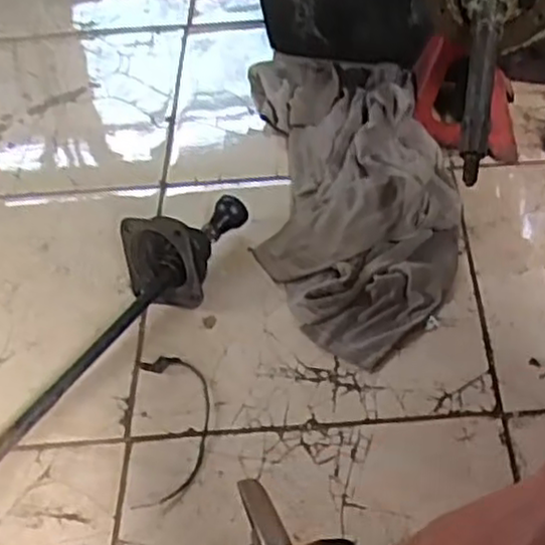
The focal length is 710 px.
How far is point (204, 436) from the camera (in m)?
0.781
